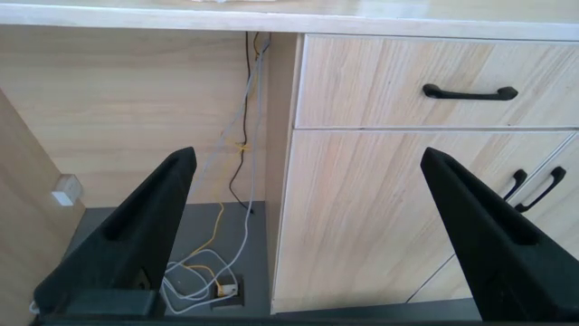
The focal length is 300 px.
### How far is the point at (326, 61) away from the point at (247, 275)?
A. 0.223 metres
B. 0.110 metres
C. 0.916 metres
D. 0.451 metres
C.

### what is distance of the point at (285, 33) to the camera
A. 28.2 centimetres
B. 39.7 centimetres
B.

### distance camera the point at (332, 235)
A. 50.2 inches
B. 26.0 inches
B.

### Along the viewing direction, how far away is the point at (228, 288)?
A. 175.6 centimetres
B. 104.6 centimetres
B.

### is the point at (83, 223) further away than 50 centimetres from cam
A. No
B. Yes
B.

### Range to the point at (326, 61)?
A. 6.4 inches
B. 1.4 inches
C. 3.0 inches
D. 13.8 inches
D.

